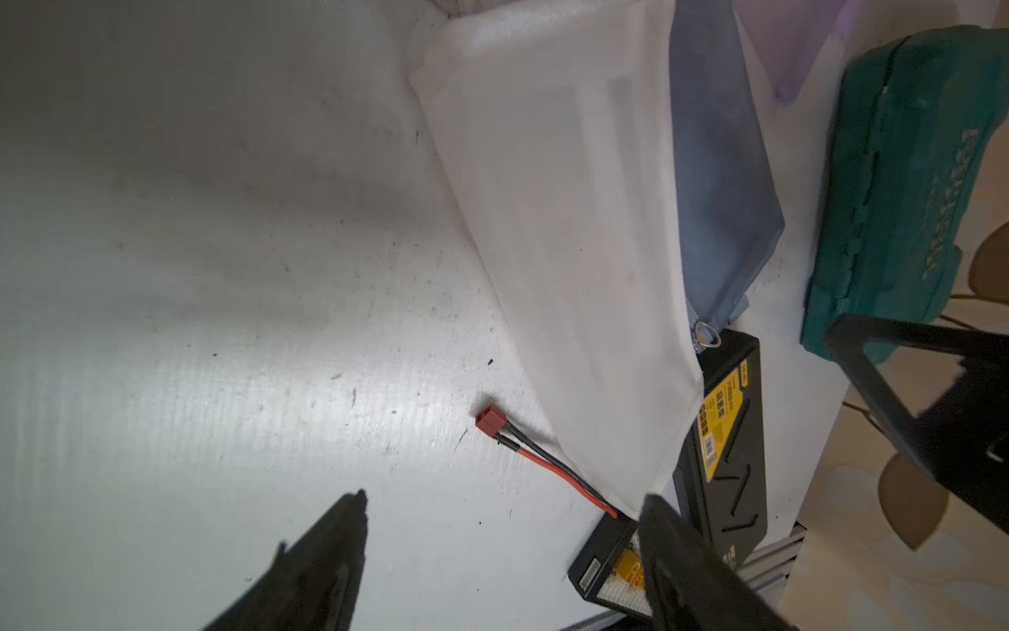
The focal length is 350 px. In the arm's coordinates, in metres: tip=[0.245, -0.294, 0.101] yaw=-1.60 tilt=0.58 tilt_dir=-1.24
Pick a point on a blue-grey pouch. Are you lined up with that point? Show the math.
Blue-grey pouch: at (715, 163)
Where the gripper would land: (407, 384)
Gap right in the picture ≈ 0.204 m
Gap up in the picture ≈ 0.100 m
Picture right, in the arm's axes = (cos(yaw), sin(yaw)) = (cos(-1.60), sin(-1.60)) = (-0.029, -1.000)
Picture up, in the arm's axes = (-sin(yaw), cos(yaw)) = (1.000, -0.029)
Move = gap right × picture right + gap up × picture up = 0.204 × (-0.029, -1.000) + 0.100 × (1.000, -0.029) = (0.094, -0.207) m
New position = tip + move = (0.245, -0.294) + (0.094, -0.207) = (0.339, -0.501) m
Distance to move = √(0.094² + (-0.207)²) = 0.227 m
Lined up (within 0.02 m)? 0.227 ≥ 0.02, so no
